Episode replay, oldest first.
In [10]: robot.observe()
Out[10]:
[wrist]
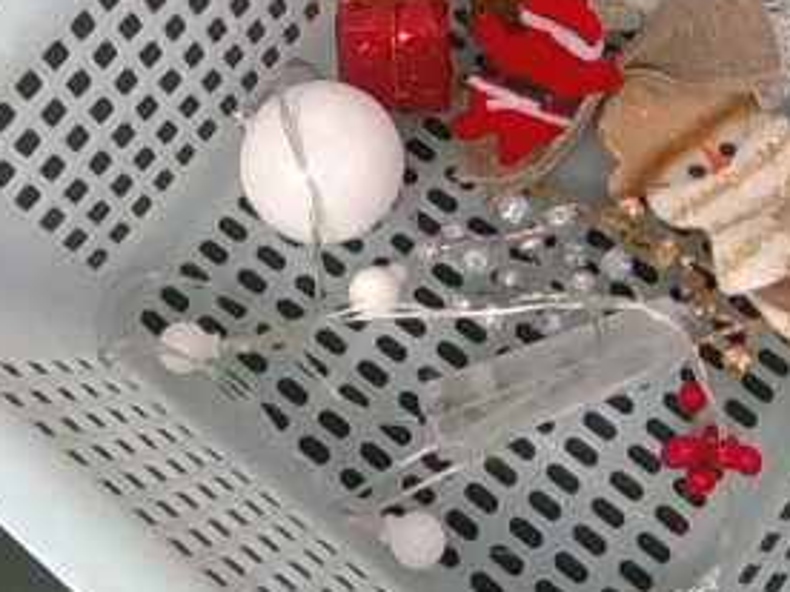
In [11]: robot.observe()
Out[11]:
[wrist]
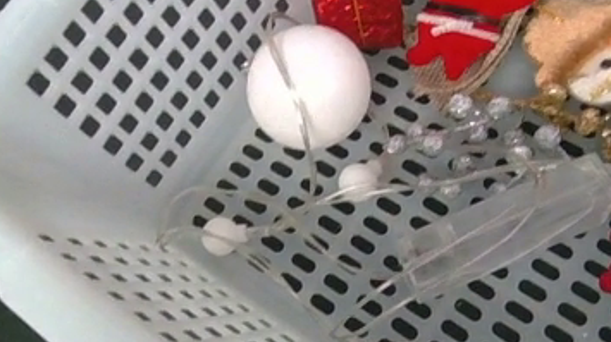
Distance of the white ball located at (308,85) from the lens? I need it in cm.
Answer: 24.6
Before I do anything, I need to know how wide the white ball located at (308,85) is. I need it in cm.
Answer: 4.7
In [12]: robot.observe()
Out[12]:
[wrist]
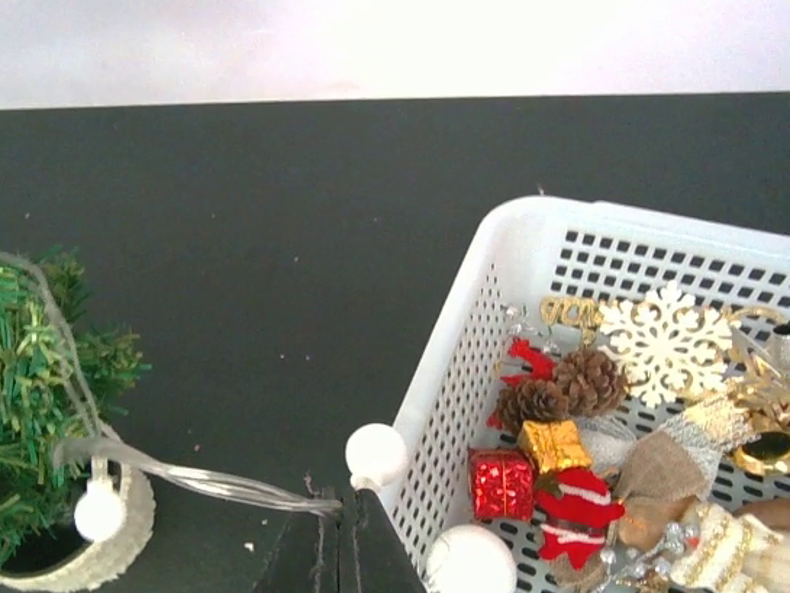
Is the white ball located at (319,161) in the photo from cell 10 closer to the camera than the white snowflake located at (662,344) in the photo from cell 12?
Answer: yes
